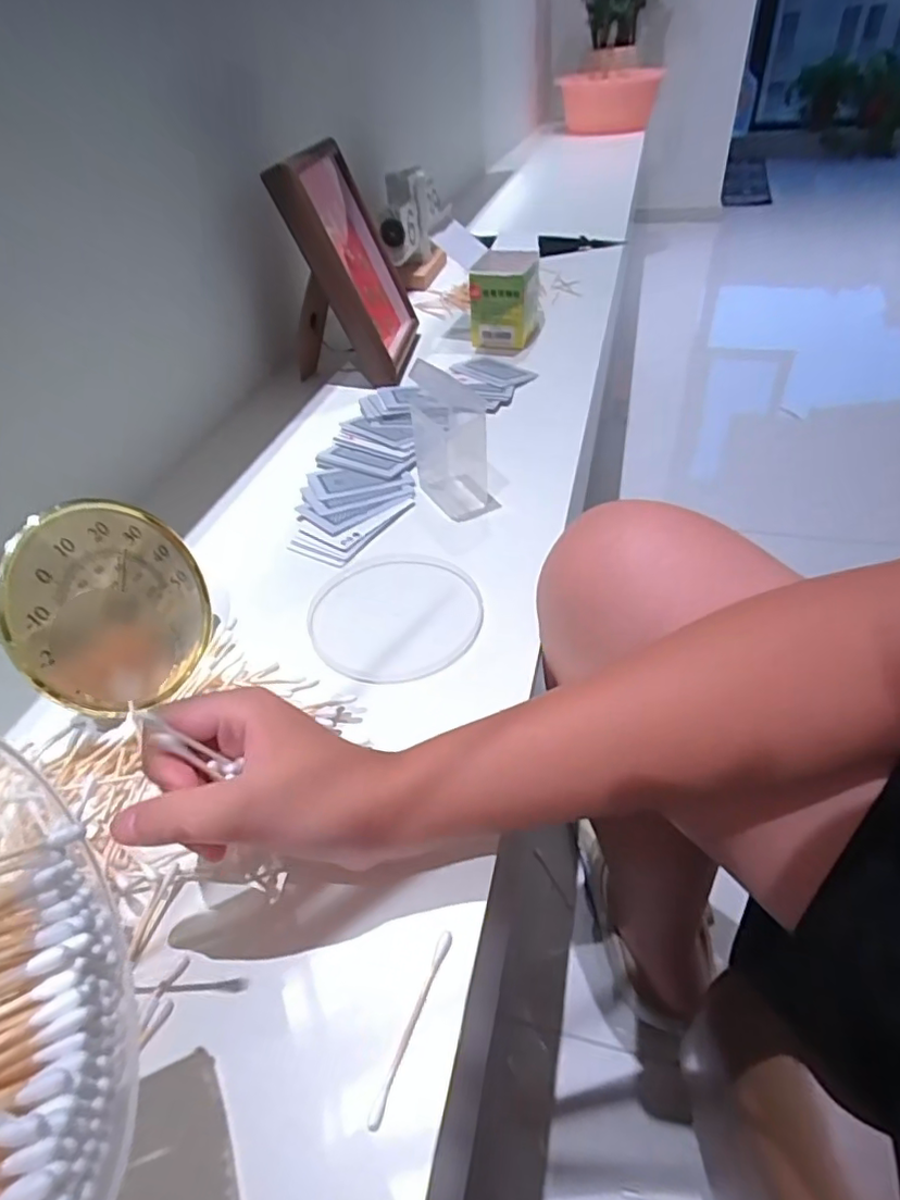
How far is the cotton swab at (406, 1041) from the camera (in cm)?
25.1
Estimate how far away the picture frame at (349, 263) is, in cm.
69.4
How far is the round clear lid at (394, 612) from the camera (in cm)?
43.1
